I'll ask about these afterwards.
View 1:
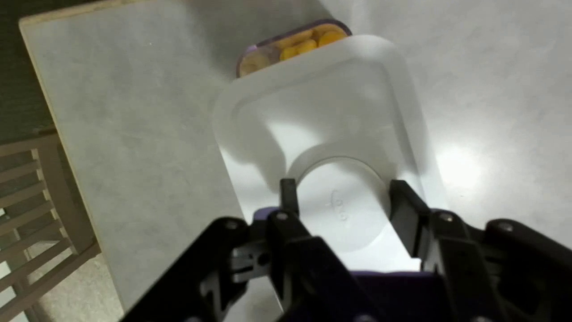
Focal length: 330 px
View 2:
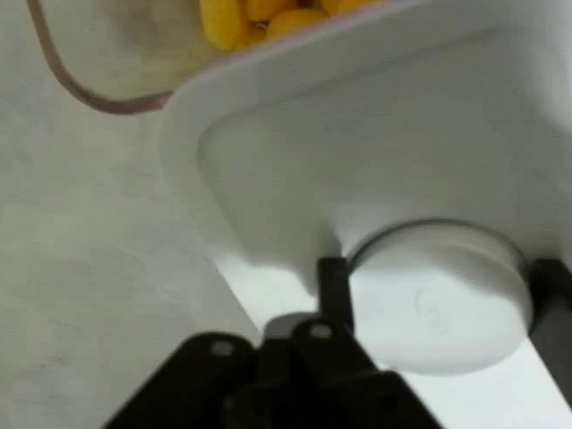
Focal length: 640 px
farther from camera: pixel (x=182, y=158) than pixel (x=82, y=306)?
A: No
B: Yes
A
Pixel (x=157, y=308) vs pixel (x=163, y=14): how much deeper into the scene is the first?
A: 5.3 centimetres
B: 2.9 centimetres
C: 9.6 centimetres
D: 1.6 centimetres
A
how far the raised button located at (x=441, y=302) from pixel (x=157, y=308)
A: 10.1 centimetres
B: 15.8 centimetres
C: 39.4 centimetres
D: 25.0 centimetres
D
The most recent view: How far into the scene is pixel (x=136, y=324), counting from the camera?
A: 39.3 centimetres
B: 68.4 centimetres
A
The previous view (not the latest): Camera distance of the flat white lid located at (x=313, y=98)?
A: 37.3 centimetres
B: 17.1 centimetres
B
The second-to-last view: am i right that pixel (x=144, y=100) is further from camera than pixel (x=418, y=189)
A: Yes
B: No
A
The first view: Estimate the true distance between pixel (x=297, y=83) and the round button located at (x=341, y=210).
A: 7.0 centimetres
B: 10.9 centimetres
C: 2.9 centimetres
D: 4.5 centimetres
A
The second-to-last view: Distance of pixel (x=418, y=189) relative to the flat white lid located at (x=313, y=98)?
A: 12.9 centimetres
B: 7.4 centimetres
B
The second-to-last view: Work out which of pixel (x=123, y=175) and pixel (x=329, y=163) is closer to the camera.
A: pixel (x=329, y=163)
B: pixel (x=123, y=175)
A
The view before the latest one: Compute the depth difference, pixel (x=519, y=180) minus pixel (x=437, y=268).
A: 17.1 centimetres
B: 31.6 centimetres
B
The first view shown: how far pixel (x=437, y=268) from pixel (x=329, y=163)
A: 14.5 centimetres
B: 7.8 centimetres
B
